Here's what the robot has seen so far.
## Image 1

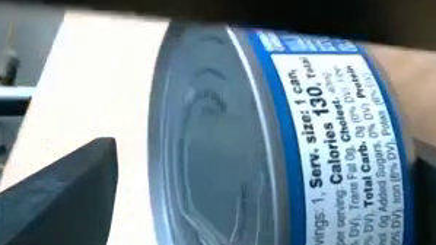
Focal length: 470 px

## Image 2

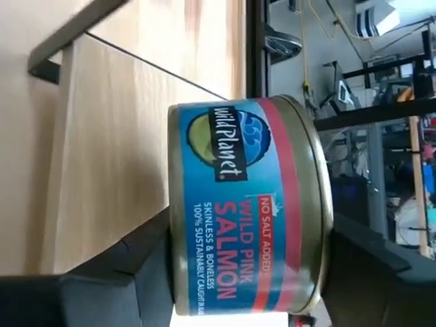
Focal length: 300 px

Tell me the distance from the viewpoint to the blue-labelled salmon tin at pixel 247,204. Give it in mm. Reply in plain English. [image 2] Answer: From where the picture was taken, the blue-labelled salmon tin at pixel 247,204 is about 80 millimeters away.
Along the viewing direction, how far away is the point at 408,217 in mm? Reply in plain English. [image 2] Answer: The point at 408,217 has a depth from the camera of 2811 millimeters.
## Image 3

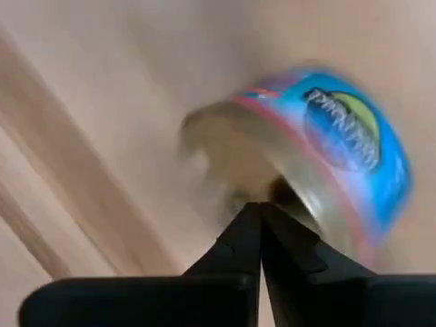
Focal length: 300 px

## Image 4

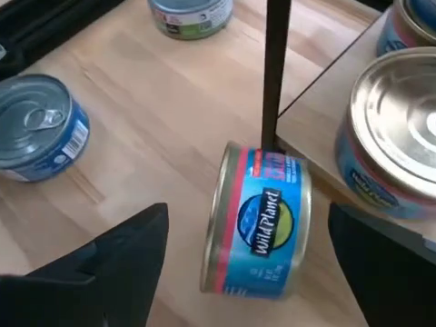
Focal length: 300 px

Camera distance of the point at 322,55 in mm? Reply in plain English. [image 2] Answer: The camera sees the point at 322,55 at a depth of 3155 millimeters.
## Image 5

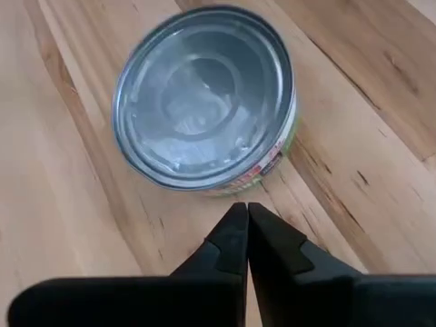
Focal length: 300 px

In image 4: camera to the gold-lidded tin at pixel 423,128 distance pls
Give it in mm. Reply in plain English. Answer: Looking through the camera, the gold-lidded tin at pixel 423,128 is about 136 millimeters away.
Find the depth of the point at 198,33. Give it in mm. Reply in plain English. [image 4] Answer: The camera's distance to the point at 198,33 comes out to 288 millimeters.
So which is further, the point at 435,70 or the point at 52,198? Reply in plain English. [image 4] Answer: Between the point at 52,198 and the point at 435,70, the one that lies farther from the camera is the point at 52,198.
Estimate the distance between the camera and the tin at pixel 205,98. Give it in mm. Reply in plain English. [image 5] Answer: As far as I can tell, the tin at pixel 205,98 is 127 millimeters from the camera.
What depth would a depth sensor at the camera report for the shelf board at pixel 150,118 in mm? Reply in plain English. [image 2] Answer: The shelf board at pixel 150,118 is at a depth of 156 millimeters.
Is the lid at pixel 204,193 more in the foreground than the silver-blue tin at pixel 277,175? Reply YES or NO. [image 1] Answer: NO
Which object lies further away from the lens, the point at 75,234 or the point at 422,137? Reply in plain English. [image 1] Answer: Of the point at 75,234 and the point at 422,137, the one farther from the camera is the point at 422,137.
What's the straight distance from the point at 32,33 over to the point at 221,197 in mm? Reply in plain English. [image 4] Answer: A string stretched from the point at 32,33 to the point at 221,197 would measure 291 millimeters.
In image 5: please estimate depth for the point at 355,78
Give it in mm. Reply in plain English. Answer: From where the picture was taken, the point at 355,78 is about 139 millimeters away.
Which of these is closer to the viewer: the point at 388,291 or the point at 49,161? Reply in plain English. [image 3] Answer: The nearer to the camera, of the point at 388,291 and the point at 49,161, is the point at 388,291.
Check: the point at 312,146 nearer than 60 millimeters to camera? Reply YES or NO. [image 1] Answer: NO
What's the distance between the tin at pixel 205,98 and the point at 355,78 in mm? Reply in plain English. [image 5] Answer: The real-world distance between the tin at pixel 205,98 and the point at 355,78 is approximately 73 millimeters.
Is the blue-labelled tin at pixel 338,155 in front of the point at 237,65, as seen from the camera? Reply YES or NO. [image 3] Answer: YES
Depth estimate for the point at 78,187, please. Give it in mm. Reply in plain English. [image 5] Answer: The z-distance from the camera to the point at 78,187 is 181 millimeters.
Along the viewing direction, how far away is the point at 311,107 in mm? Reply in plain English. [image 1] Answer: From the lens, the point at 311,107 is about 93 millimeters away.
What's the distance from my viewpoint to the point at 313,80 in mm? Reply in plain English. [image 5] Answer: The distance from the camera to the point at 313,80 is 145 millimeters.
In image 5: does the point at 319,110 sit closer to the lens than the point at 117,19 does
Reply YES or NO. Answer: YES
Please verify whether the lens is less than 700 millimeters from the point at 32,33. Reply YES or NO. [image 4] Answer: YES
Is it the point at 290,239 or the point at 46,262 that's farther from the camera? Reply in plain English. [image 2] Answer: Of the point at 290,239 and the point at 46,262, the one farther from the camera is the point at 46,262.
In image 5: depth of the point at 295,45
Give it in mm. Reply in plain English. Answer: From where the picture was taken, the point at 295,45 is about 153 millimeters away.
